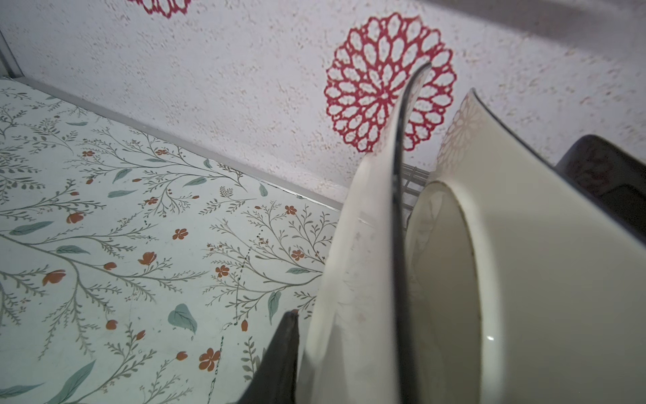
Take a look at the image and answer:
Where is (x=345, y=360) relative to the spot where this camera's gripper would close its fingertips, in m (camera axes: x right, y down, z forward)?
(0.008, -0.007, -0.030)

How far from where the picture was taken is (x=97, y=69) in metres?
0.419

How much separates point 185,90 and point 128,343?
0.357 meters

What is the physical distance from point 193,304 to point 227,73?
1.019ft

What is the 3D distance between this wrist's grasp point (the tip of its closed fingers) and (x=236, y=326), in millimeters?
167

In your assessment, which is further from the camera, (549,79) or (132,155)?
(132,155)

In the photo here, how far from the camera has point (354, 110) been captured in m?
0.332

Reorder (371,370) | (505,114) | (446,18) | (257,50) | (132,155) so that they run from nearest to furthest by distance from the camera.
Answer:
(371,370) < (446,18) < (505,114) < (257,50) < (132,155)

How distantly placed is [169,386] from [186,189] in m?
0.227

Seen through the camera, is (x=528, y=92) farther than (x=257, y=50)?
No

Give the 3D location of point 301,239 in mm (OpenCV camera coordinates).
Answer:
(-26, 56, 313)

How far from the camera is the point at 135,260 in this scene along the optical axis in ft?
0.801

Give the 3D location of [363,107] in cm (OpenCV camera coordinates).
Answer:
(6.2, -12.0, 32.7)

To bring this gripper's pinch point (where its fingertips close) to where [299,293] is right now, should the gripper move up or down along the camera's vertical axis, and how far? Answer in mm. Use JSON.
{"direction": "down", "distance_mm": 54}

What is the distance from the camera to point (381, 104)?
0.317 m

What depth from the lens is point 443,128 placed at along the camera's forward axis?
311 mm

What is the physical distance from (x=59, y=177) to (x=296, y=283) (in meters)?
0.340

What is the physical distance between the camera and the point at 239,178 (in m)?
0.372

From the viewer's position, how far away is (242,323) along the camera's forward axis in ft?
0.737

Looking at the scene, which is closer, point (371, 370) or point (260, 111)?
point (371, 370)

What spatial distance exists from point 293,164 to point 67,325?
12.58 inches

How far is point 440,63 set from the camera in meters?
0.273

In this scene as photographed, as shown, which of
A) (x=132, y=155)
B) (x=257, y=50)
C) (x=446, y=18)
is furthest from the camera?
(x=132, y=155)

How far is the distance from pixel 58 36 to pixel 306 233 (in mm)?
557

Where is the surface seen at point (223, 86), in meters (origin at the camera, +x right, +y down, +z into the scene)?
(-0.158, -0.168, 0.369)

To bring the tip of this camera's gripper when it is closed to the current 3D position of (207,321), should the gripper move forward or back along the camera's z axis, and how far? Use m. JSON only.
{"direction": "forward", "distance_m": 0.125}

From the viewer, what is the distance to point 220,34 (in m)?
0.326
